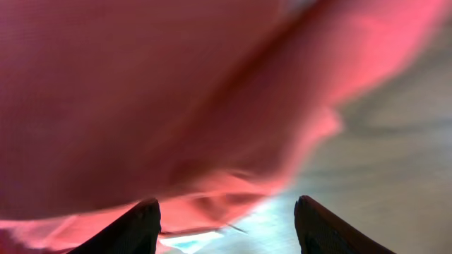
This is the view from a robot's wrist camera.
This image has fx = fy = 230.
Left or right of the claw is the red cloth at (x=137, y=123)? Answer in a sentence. Relative to the gripper, the red cloth at (x=137, y=123) is on the left.
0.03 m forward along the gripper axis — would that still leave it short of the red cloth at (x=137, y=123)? yes
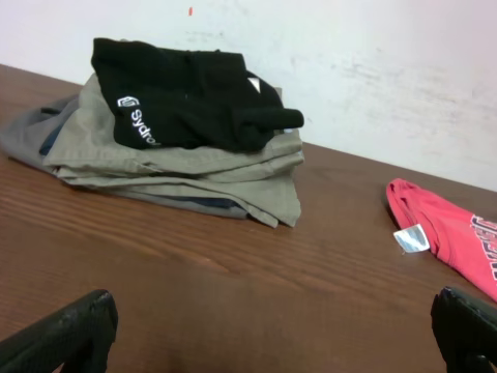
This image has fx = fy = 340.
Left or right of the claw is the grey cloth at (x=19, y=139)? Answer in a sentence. Relative to the gripper, the grey cloth at (x=19, y=139) is on the left.
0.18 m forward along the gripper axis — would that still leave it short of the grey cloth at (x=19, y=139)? yes
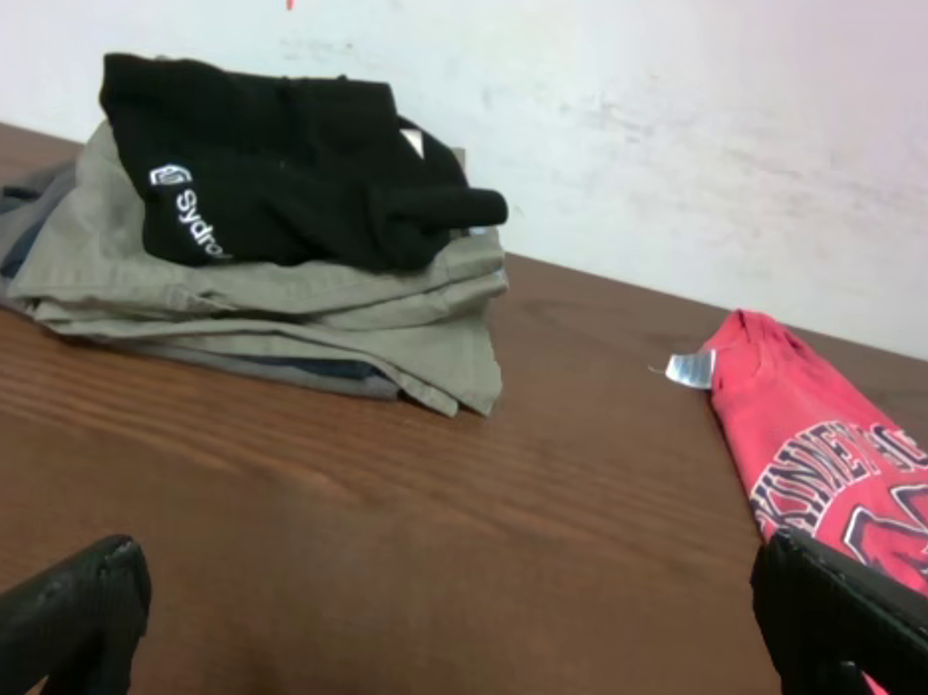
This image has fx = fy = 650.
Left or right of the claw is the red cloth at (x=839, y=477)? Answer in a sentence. Relative to the gripper, the red cloth at (x=839, y=477) is on the right.
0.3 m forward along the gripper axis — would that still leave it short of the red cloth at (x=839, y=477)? no
